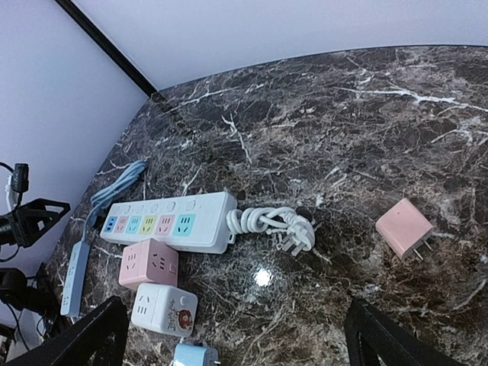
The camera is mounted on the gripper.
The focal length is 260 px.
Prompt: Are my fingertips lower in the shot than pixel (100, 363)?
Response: no

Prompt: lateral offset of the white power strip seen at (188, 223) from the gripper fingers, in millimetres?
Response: left by 67 millimetres

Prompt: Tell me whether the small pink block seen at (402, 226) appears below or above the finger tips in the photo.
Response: above

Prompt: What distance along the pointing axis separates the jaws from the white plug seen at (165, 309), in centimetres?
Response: 11.0 centimetres

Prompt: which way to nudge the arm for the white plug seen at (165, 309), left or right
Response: left

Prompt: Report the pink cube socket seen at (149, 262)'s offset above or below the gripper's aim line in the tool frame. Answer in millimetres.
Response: down by 137 millimetres

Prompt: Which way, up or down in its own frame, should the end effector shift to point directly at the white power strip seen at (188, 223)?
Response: down

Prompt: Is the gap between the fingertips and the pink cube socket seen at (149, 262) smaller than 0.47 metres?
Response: yes

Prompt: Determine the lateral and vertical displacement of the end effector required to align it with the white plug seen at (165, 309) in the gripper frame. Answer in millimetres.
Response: left by 79 millimetres and down by 147 millimetres

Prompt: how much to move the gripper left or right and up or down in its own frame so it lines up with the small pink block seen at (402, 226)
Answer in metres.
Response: right by 0.150 metres and down by 0.036 metres

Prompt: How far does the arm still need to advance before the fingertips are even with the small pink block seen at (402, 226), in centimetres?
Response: 10.6 centimetres

